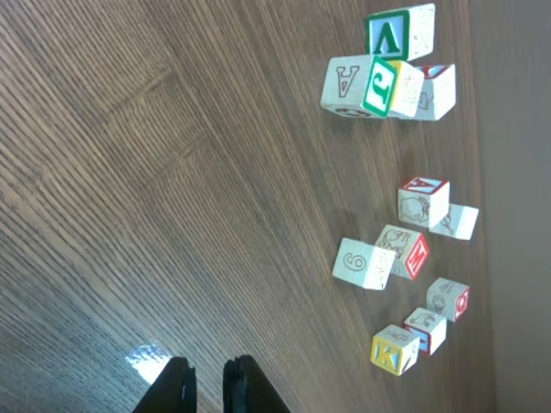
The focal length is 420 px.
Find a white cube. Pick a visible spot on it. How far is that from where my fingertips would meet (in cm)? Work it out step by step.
Where the fingertips would meet: at (210, 379), depth ≈ 9.5 cm
White cube: at (363, 263), depth ≈ 29.2 cm
Ahead = object depth - fingertip depth = 29.2 - 9.5 = 19.7 cm
Right of the fingertips ≈ 10.5 cm
Down from the fingertips ≈ -1.2 cm
Distance = √(ahead² + right² + down²) = √(19.7² + 10.5² + (-1.2)²) = 22.4 cm
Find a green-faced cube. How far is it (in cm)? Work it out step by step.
Position in the image: (400, 27)
Edges: (368, 35), (434, 31)
Apparent size = √((434 - 368)² + (35 - 31)²) = 66 px
Actual size ≈ 4.1 cm
Depth = focal length × actual size / apparent size = 420 × 4.1 / 66 = 26.1 cm
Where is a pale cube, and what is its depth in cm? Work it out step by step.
Position in the image: (449, 293)
Edges: (430, 289), (466, 307)
Apparent size = √((466 - 430)² + (307 - 289)²) = 40 px
Actual size ≈ 4.0 cm
Depth = focal length × actual size / apparent size = 420 × 4.0 / 40 = 42.0 cm
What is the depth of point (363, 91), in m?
0.237
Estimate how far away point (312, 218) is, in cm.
28.1
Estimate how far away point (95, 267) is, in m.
0.189
